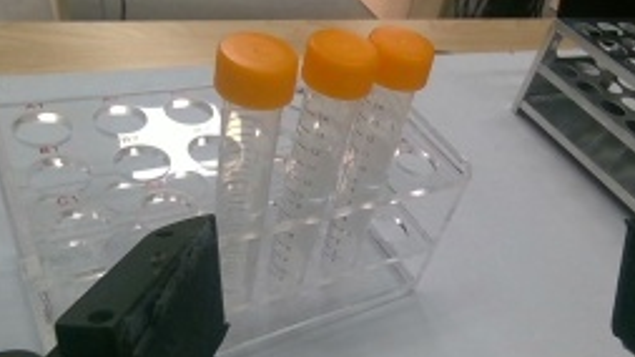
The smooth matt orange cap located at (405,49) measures 1.6 cm across.
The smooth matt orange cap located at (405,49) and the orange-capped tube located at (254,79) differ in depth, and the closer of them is the orange-capped tube.
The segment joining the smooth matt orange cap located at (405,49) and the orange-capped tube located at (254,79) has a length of 5.0 cm.
